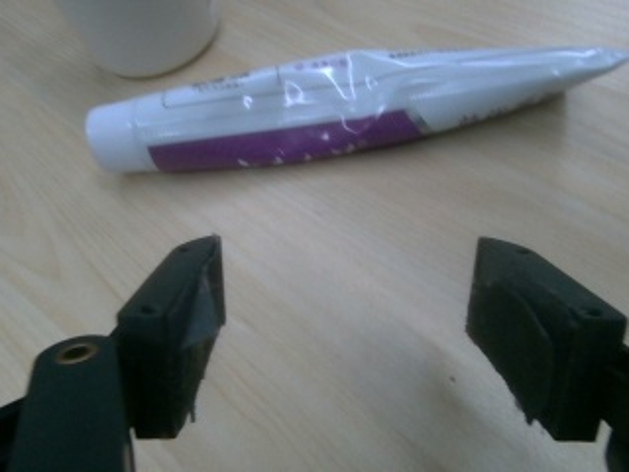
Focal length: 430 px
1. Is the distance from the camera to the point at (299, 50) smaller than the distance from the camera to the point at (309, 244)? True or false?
false
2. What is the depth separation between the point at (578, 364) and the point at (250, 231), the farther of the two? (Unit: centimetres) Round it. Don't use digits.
nine centimetres
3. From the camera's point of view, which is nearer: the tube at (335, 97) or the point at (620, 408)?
the point at (620, 408)
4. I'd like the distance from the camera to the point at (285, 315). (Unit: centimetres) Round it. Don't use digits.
fourteen centimetres
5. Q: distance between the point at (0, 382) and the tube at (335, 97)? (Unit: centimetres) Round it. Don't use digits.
fifteen centimetres
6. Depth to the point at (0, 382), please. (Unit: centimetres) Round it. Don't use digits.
fourteen centimetres
